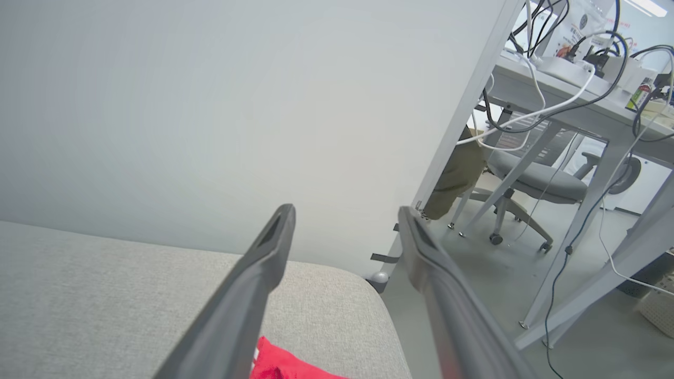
* **camera-nearest of the garment at [287, 365] and the spot at [366, 266]:** The garment at [287, 365]
* **the spot at [499, 38] observed depth:** 0.42 m
* **the spot at [109, 359] depth from viewpoint:** 0.23 m
* **the garment at [287, 365] to the spot at [417, 50] straight line:** 0.47 m
* **the spot at [249, 16] z distance from camera:** 0.39 m
* **the spot at [466, 19] distance to camera:** 0.40 m
* **the spot at [109, 359] → the spot at [249, 16] length:** 0.46 m
* **point-to-point distance the spot at [366, 266]–the spot at [448, 26]:** 0.51 m
